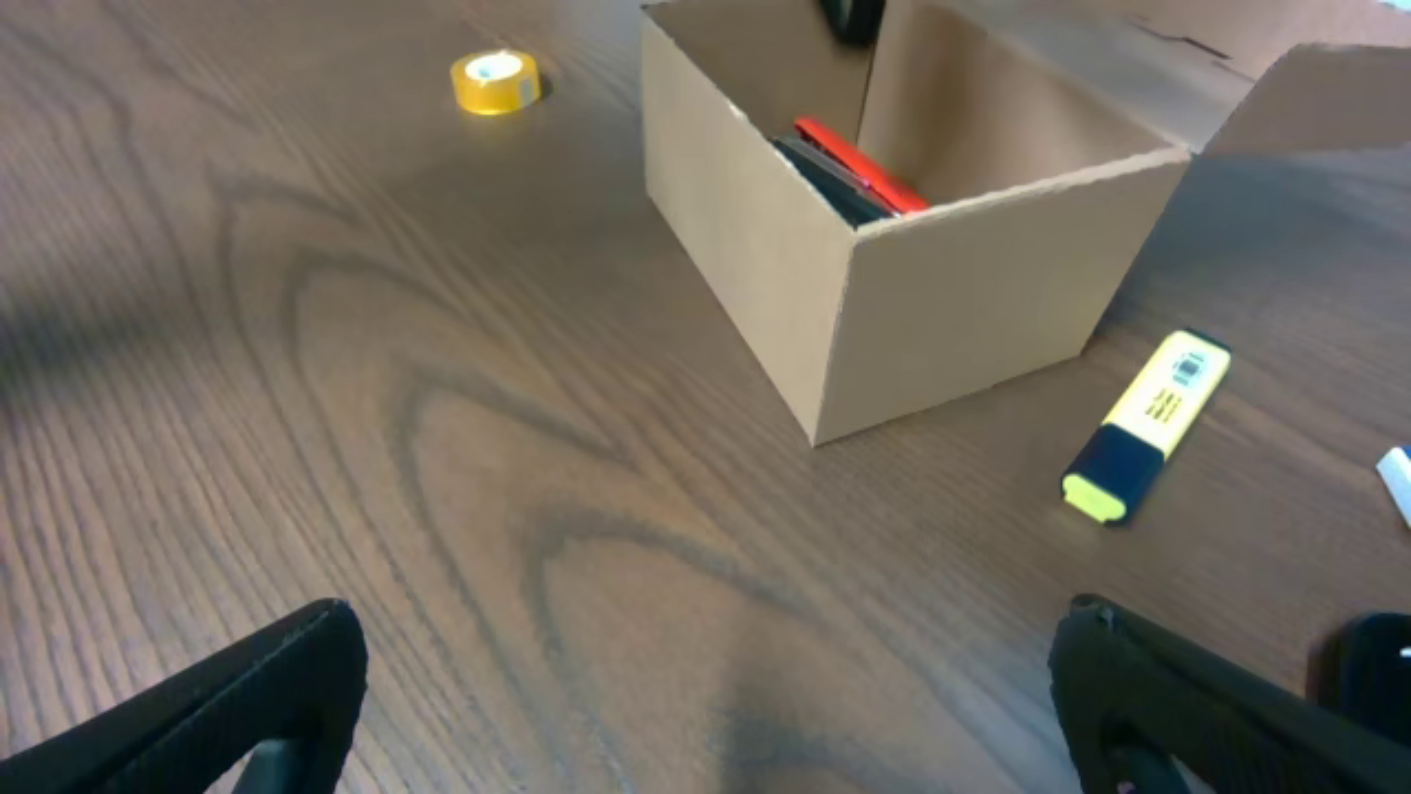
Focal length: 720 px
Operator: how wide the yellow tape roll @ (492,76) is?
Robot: Approximately 2.1 inches.
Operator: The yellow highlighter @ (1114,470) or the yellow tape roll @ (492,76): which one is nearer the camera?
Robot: The yellow highlighter.
